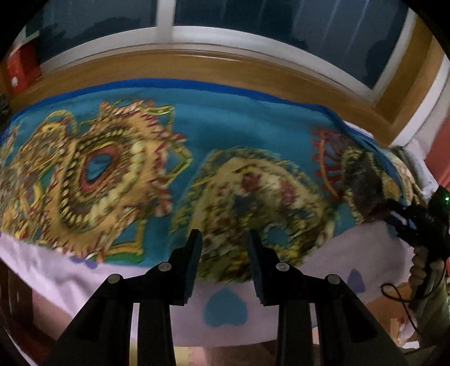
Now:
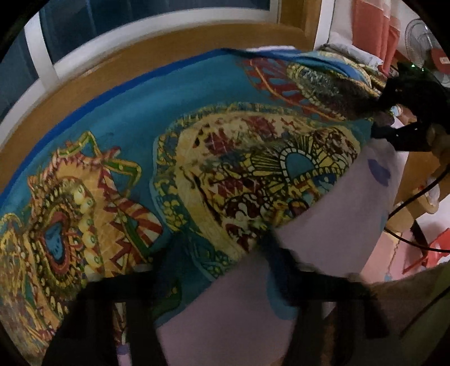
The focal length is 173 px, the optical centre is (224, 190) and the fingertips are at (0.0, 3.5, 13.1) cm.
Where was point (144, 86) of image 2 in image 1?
[234, 100]
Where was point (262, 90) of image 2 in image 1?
[315, 162]
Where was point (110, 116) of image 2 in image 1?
[194, 107]
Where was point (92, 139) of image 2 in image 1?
[171, 115]
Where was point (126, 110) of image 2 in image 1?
[209, 112]
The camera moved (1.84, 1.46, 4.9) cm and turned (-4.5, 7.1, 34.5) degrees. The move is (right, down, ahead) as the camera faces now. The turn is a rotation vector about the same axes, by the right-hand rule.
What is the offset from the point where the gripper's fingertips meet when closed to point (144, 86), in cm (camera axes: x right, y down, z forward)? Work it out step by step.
Match in image 1: (234, 100)
Lens distortion: too large to triangulate
Estimated depth ≈ 21.4 cm
Right of the camera ≈ -12.4 cm
Down from the camera ≈ -16.2 cm
Offset = (right, down, depth) - fingertips = (-12.4, -16.2, 21.4) - (0.0, 3.5, 13.1) = (-12.4, -19.7, 8.3) cm
Between the fingers? no
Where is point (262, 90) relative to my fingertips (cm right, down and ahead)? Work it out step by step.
Match in image 1: (315, 162)
Lens distortion: too large to triangulate
Estimated depth ≈ 19.7 cm
Right of the camera ≈ 5.0 cm
Down from the camera ≈ -13.1 cm
Offset = (right, down, depth) - fingertips = (5.0, -13.1, 19.7) - (0.0, 3.5, 13.1) = (5.0, -16.6, 6.6) cm
Between the fingers? no
